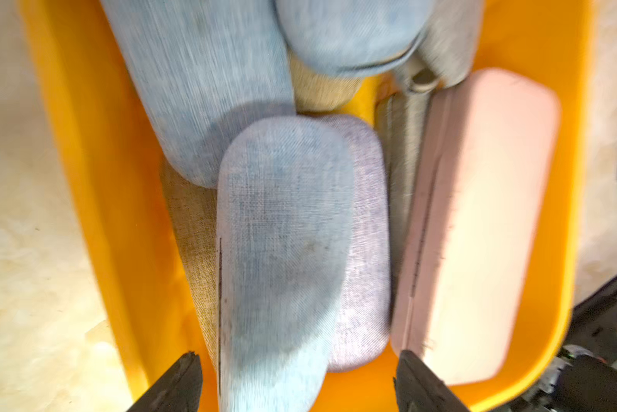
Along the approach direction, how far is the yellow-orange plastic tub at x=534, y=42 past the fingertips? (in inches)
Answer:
5 in
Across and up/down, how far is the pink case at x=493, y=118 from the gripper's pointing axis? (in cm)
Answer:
Right: 11 cm, up: 7 cm
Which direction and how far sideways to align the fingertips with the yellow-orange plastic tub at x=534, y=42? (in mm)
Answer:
Right: 148 mm
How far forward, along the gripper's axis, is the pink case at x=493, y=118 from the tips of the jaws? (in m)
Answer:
0.08 m
